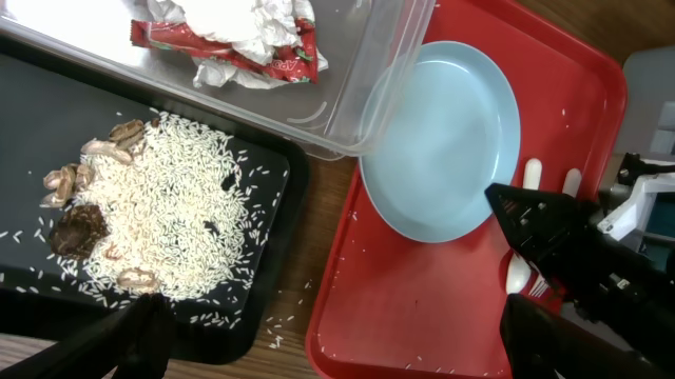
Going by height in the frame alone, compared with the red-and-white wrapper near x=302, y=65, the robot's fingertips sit lower.
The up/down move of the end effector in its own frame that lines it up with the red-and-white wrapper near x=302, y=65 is 4.1 cm up.
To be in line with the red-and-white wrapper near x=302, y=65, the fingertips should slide 3.0 cm to the left.
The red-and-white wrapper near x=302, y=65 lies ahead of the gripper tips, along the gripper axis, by 22.0 cm.
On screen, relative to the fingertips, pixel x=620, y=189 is higher.
